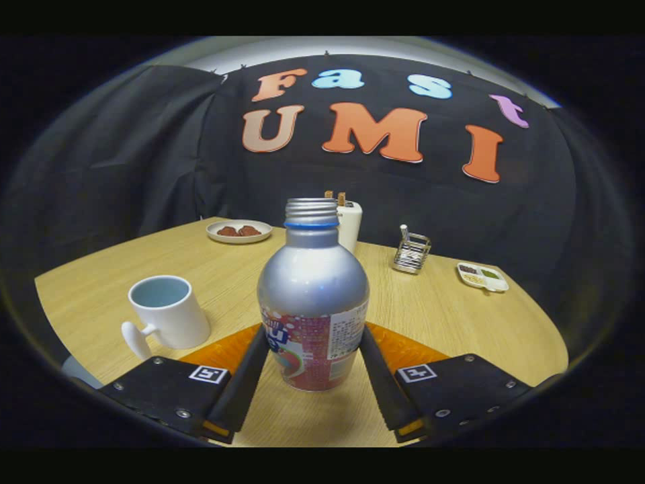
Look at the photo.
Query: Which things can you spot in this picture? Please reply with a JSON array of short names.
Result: ["silver bottle", "white mug", "plate with brown food", "white container", "small metal rack", "sectioned dish", "wooden table", "black curtain", "colourful letters", "gripper fingers"]
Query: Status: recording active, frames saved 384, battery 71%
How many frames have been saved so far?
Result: 384 frames
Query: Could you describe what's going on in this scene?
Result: A two-fingered gripper is positioned around a silver bottle with no cap on a light wooden table. A white mug, a plate of brown food and a few other small items sit around it. Behind the table hangs a black curtain decorated with colourful letters reading "Fast UMI".
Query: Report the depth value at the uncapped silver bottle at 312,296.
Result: 10.2 cm
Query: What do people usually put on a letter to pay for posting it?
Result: A postage stamp
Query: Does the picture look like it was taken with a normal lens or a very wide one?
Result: A very wide, fisheye-style lens
